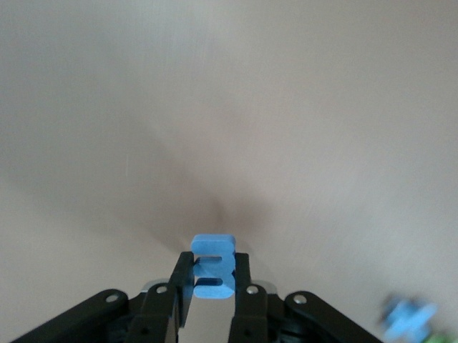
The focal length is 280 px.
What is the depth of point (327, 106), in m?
0.164
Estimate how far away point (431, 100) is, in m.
0.161
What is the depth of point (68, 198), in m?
0.178
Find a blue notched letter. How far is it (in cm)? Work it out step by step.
Position in the image: (213, 266)
Edge pixels: (212, 234), (212, 299)
Size in the image = 299 - 234 = 65 px
Actual size: about 3.6 cm
Depth = focal length * actual size / size in the image = 280 * 3.6 / 65 = 15.5 cm
